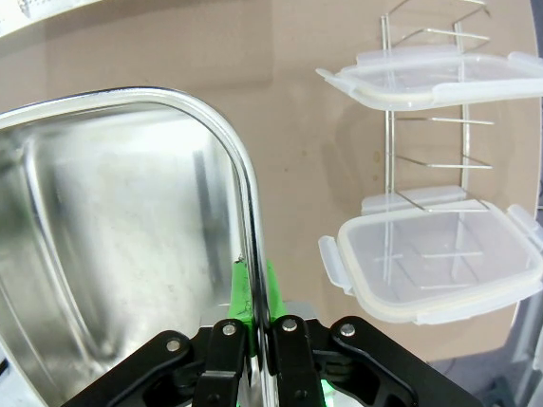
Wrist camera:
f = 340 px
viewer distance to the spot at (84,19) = 34.6 cm
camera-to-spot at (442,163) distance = 35.2 cm
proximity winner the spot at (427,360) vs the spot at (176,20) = the spot at (176,20)
